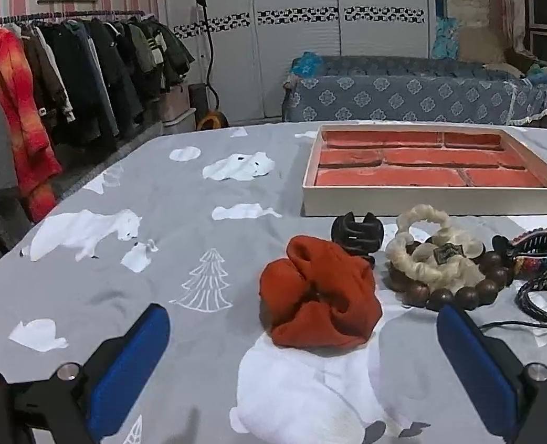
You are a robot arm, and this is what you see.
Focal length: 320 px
[INFO] pixel x=218, y=34 camera depth (inches): 122.9
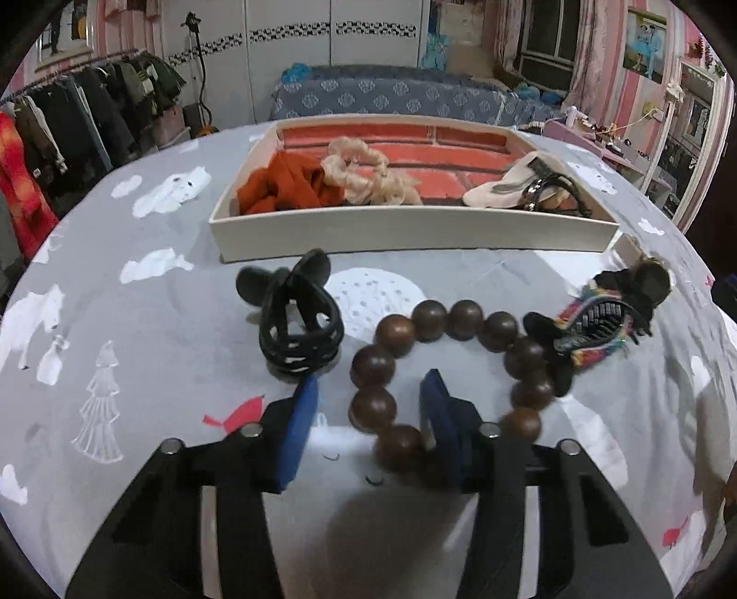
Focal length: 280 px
[INFO] pixel x=144, y=276 camera depth (inches): 6.5
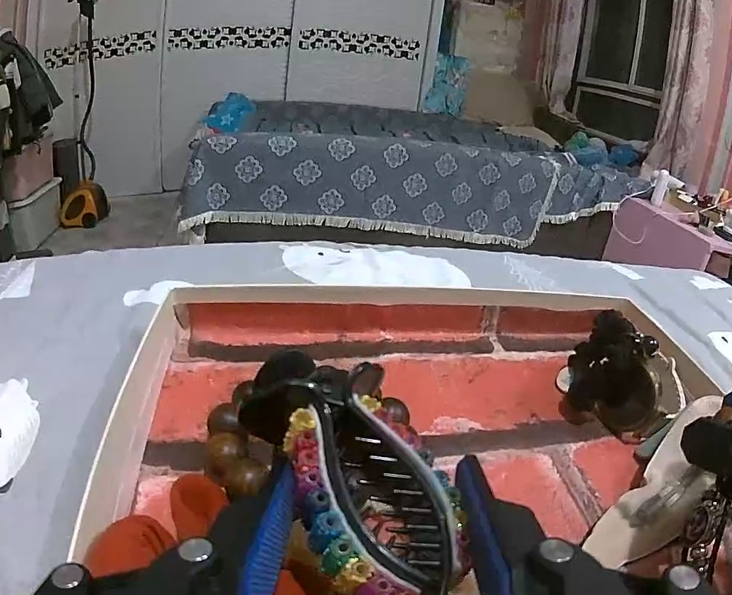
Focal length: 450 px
[INFO] pixel x=251, y=322 camera depth (inches): 10.5
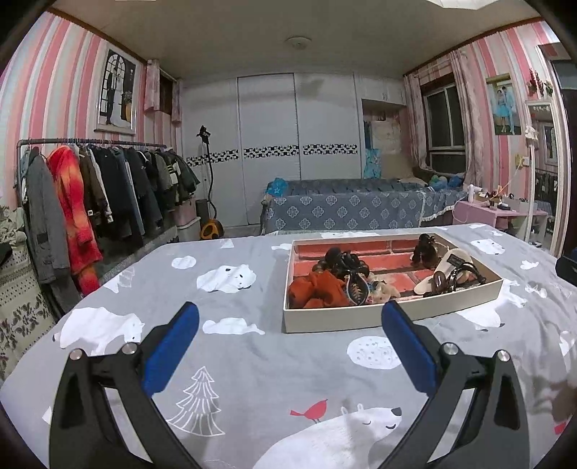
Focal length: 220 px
[INFO] pixel x=294, y=251 camera depth (inches): 18.0
